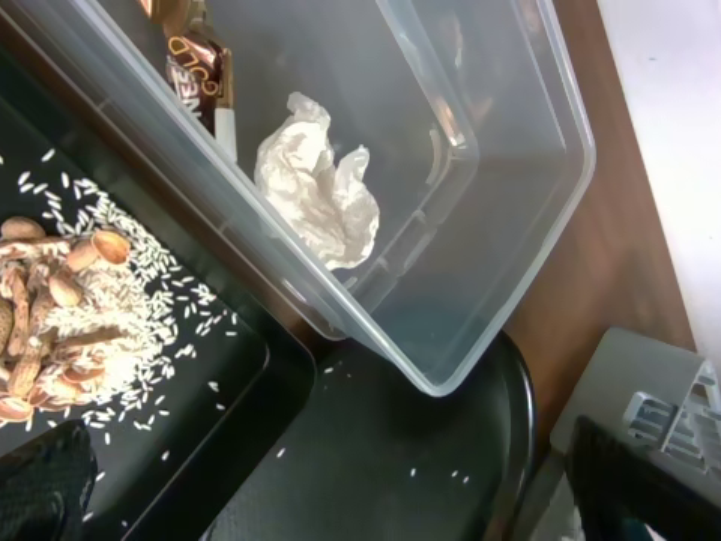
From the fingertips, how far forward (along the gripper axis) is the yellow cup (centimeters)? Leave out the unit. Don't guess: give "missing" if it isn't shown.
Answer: missing
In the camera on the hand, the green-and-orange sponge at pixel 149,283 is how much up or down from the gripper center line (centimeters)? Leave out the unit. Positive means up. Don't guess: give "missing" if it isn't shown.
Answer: missing
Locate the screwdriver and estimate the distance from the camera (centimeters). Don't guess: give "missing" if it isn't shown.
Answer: missing
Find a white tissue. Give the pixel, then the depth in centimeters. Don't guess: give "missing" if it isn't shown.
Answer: 314,178, 25.2 cm
